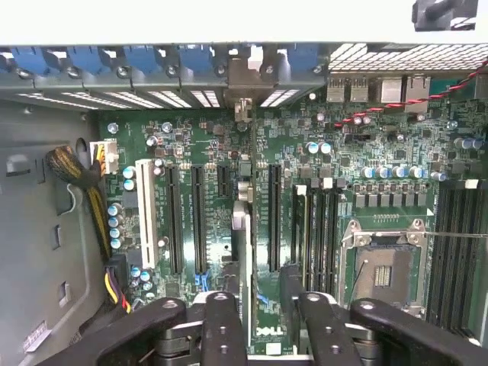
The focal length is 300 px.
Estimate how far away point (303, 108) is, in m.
0.237
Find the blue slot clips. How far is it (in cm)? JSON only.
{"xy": [146, 57], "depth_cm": 11.2}
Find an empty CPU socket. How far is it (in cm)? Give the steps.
Position in the image: (381, 267)
Edge pixels: (345, 260), (424, 265)
Apparent span = sqrt((424 - 345)^2 + (265 - 260)^2) = 79 px
True span: about 7.2 cm
Depth = focal length * true span / apparent span = 300 * 7.2 / 79 = 27.3 cm
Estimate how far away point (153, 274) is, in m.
0.253
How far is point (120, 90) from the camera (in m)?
0.134
